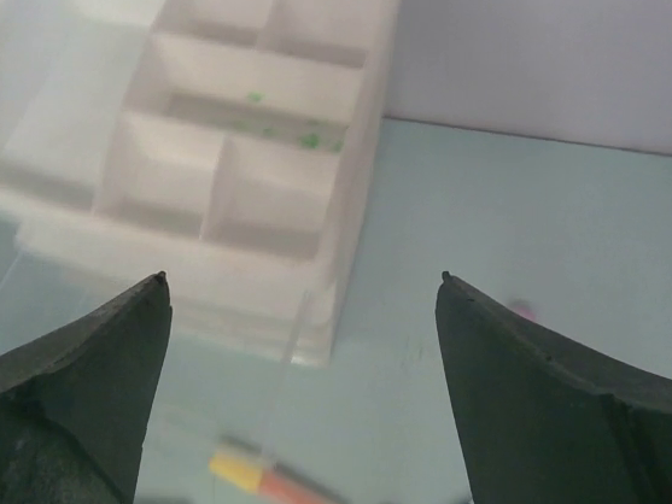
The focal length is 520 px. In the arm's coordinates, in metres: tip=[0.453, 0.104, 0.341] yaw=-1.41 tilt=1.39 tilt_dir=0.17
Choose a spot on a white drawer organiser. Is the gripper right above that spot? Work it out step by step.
White drawer organiser: pixel (163, 107)
Going straight down, the gripper lands at: (318, 429)
Gap right in the image ~ -0.089 m
Gap up in the image ~ 0.155 m
Image right, in the arm's axes = (cos(yaw), sin(yaw)) = (cos(-1.41), sin(-1.41)) = (0.160, -0.987)
Image up, in the arm's axes = (-sin(yaw), cos(yaw)) = (0.987, 0.160)
Move = gap right * image right + gap up * image up = -0.089 * (0.160, -0.987) + 0.155 * (0.987, 0.160) = (0.139, 0.113) m
Goal = tip + move = (0.453, 0.104) + (0.139, 0.113) = (0.592, 0.217) m
Length of the move = sqrt(0.139**2 + 0.113**2) = 0.179 m
Lined up (within 0.02 m)? 0.179 >= 0.02, so no
